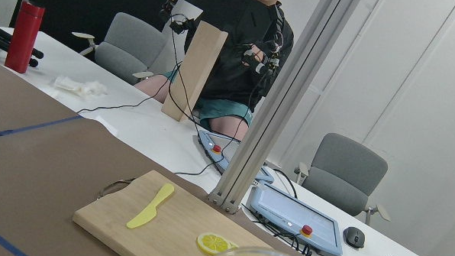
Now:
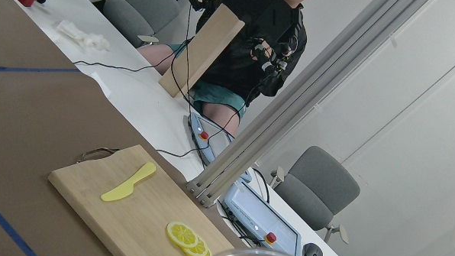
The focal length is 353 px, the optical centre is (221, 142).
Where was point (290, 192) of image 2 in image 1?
[318, 185]
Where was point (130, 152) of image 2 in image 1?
[146, 178]
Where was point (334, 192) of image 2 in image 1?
[362, 173]
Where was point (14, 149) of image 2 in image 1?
[36, 200]
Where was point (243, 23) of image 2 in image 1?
[226, 33]
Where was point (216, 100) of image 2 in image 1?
[221, 113]
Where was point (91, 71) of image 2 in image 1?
[95, 115]
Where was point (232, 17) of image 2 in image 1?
[214, 31]
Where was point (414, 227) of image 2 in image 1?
[454, 187]
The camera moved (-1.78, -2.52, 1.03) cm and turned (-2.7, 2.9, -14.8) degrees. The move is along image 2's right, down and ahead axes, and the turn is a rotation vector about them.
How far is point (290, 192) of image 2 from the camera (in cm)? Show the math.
In image 1: (318, 185)
Lens distortion: small
Without the rotation = (318, 185) rotated by (2.7, -2.9, 14.8) degrees = (287, 189)
Disparity in x = 287 - 290 = -3 px, too small to triangulate
Depth ~ 220.1 cm
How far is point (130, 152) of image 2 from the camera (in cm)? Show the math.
In image 1: (146, 178)
Lens distortion: small
Without the rotation = (146, 178) rotated by (2.7, -2.9, 14.8) degrees = (123, 139)
Disparity in y = 139 - 152 = -13 px
Pixels from centre = 139 - 142 = -3 px
Depth = (focal length * move down - pixels from centre * move ahead) / disparity = (353 * (-2.52) - (-3) * 1.03) / (-13) = (-889.56 - (-3.09)) / (-13) = -886.47 / (-13) = 68.2 cm
